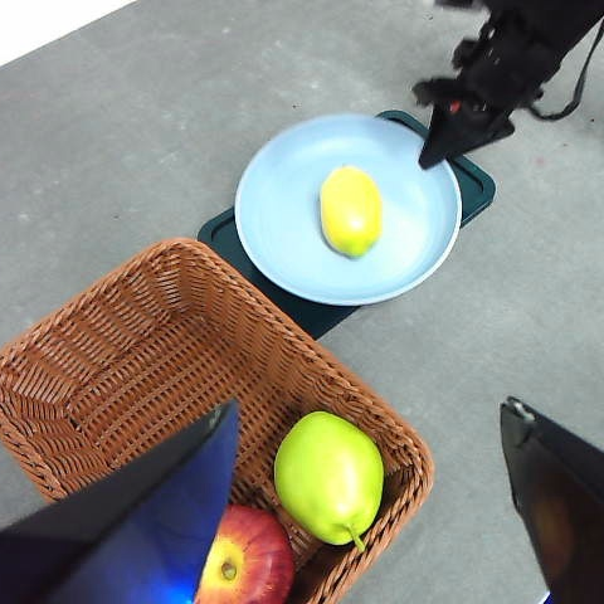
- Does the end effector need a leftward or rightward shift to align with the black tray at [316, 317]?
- left
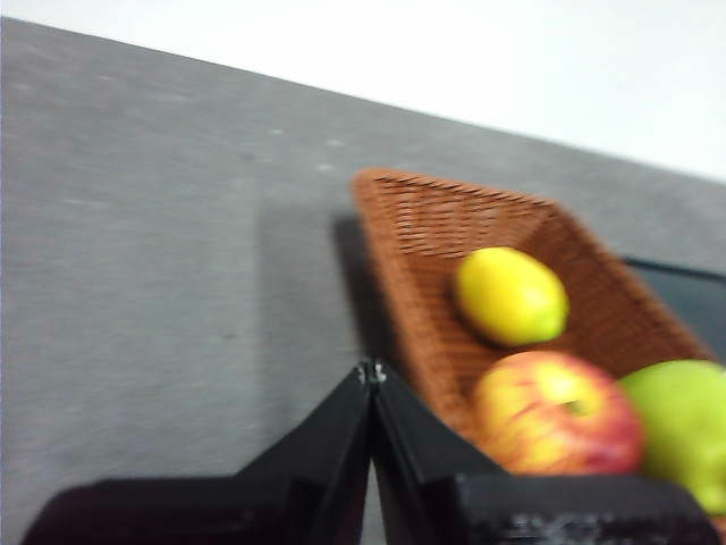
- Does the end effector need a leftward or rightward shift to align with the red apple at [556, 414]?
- right
